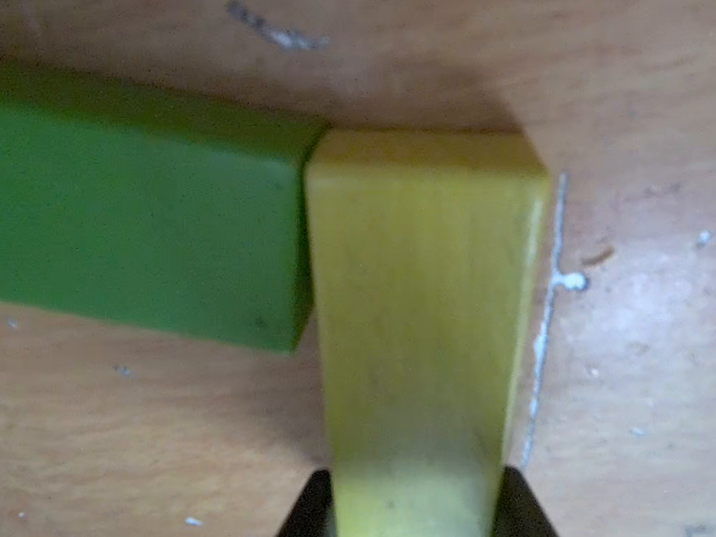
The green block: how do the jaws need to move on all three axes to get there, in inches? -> left: 1.8, up: 2.6 and back: 0.3
